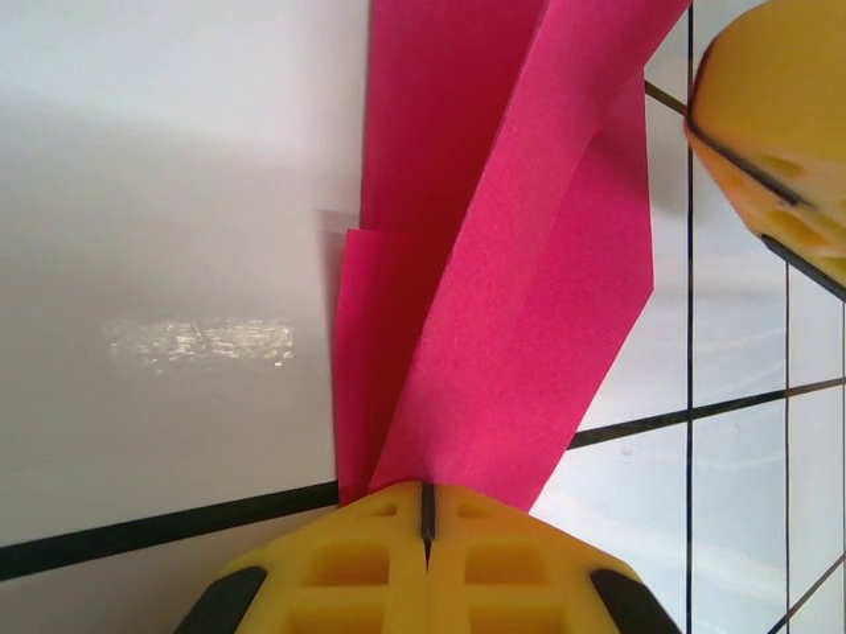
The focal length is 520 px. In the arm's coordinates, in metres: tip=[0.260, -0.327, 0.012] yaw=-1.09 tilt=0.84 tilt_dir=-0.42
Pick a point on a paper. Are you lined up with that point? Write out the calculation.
Paper: pixel (497, 283)
Going straight down, the gripper lands at: (410, 503)
Offset right in the picture ≈ 0.011 m
Offset up in the picture ≈ 0.041 m
Picture right, in the arm's axes = (cos(yaw), sin(yaw)) = (cos(-1.09), sin(-1.09)) = (0.462, -0.887)
Picture up, in the arm's axes = (-sin(yaw), cos(yaw)) = (0.887, 0.462)
Move = offset right · picture right + offset up · picture up = 0.011 · (0.462, -0.887) + 0.041 · (0.887, 0.462) = (0.041, 0.009) m
Target = tip + move = (0.260, -0.327) + (0.041, 0.009) = (0.301, -0.318) m
Length of the move = √(0.041² + 0.009²) = 0.042 m
Lined up (within 0.02 m)? 0.042 ≥ 0.02, so no
